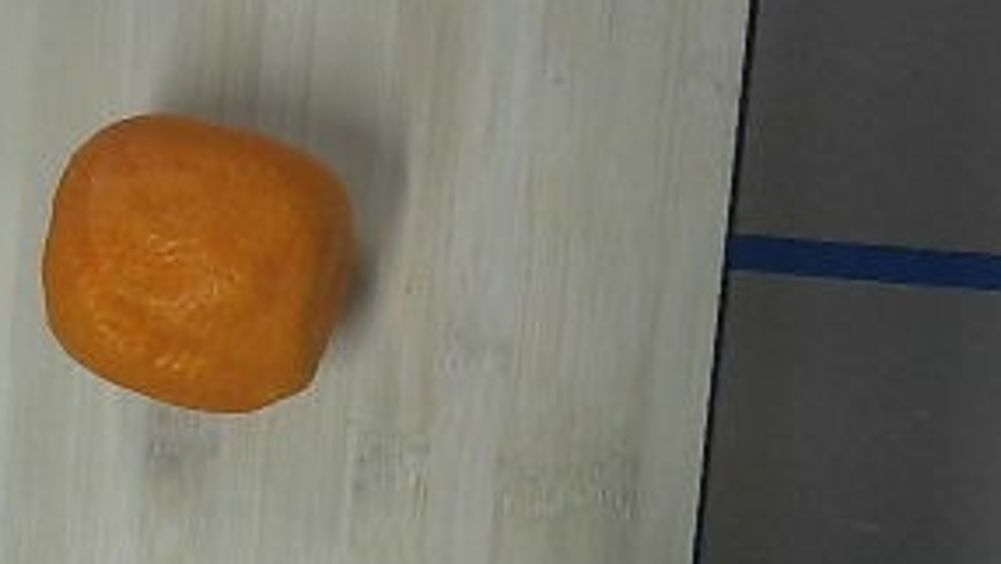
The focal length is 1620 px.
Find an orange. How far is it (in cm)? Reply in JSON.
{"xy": [201, 246], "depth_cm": 36.9}
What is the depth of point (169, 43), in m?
0.43
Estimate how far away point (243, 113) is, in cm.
43.4
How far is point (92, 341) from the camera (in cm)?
37.8
